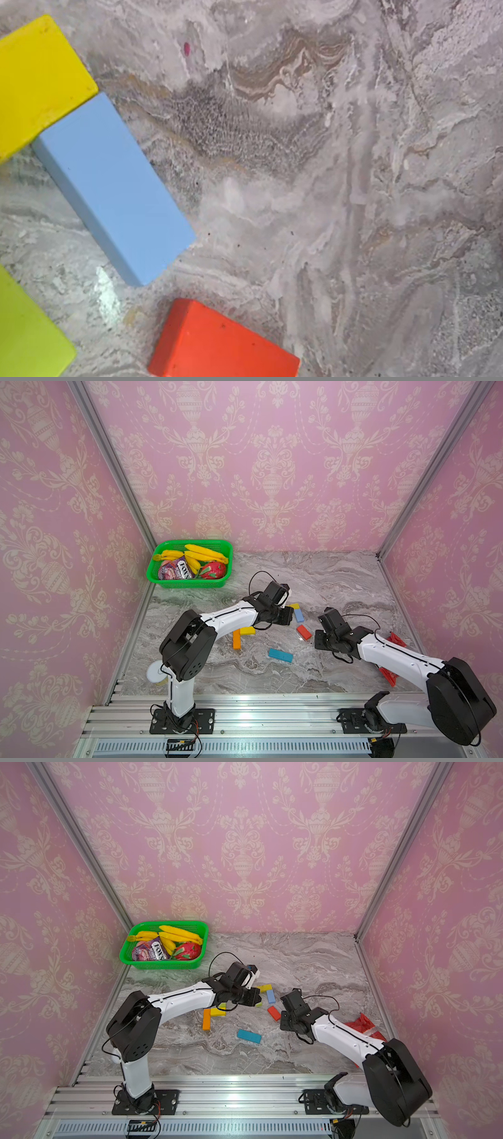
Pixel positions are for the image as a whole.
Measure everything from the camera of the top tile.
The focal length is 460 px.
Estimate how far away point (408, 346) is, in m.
0.253
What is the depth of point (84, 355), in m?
0.166
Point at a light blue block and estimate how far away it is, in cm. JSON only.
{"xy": [111, 187], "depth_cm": 15.9}
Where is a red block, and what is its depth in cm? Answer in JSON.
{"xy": [224, 361], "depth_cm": 17.7}
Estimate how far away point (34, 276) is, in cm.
15.9
